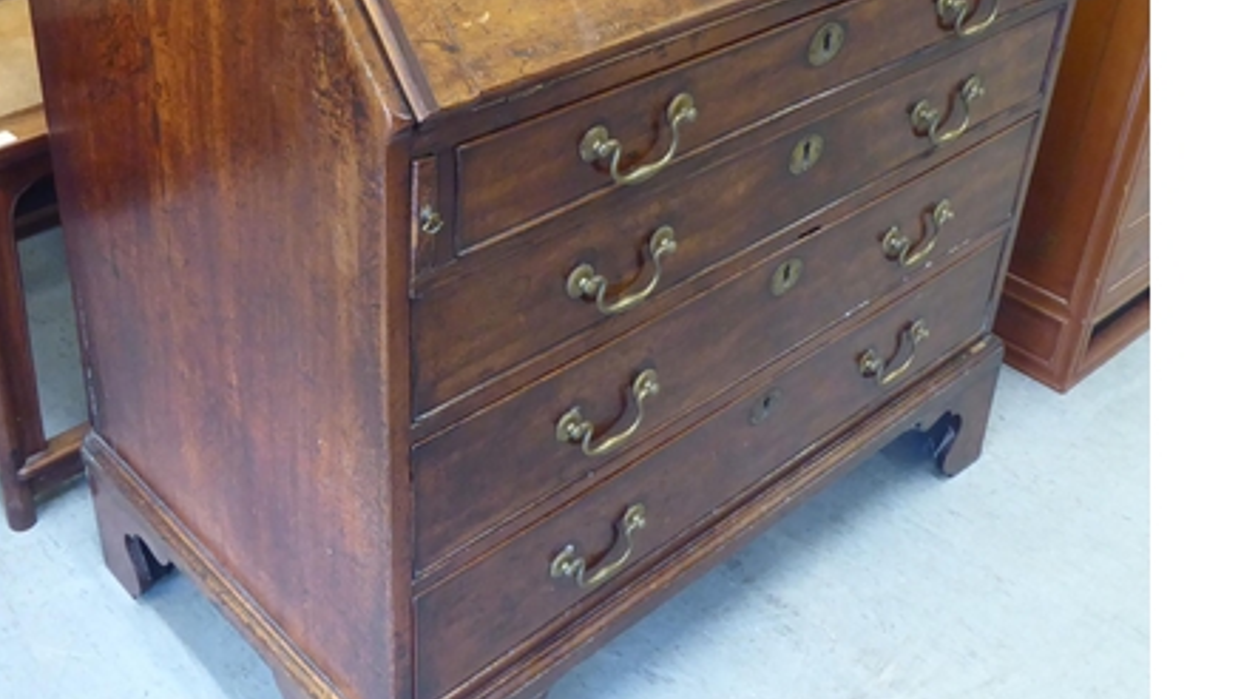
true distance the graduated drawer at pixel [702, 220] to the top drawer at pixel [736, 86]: 15cm.
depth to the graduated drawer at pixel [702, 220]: 202cm.
